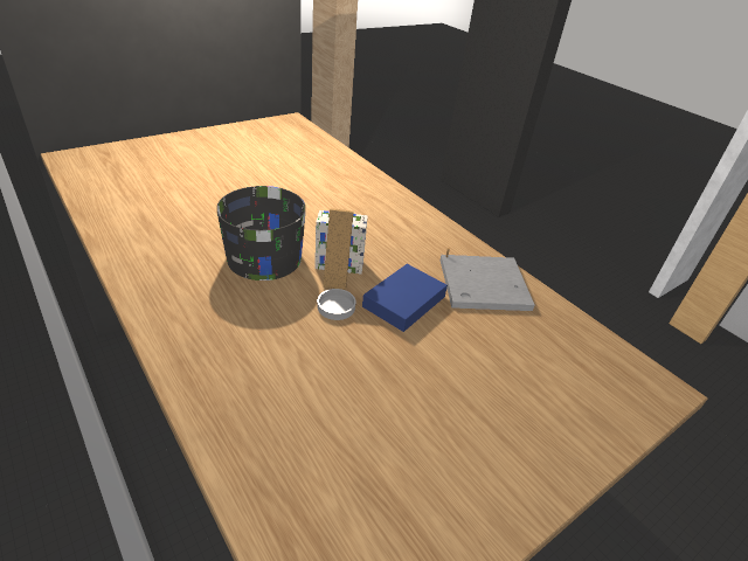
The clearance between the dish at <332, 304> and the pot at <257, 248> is 0.10 meters.
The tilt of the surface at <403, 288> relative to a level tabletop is 0°.
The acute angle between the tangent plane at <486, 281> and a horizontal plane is 0°.
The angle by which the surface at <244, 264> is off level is 85°.
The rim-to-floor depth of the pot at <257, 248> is 0.13 meters.
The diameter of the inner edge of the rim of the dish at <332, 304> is 0.07 meters.
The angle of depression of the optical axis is 38°.
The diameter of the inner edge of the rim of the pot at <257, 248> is 0.17 meters.
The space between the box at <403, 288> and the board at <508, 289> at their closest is 0.01 meters.
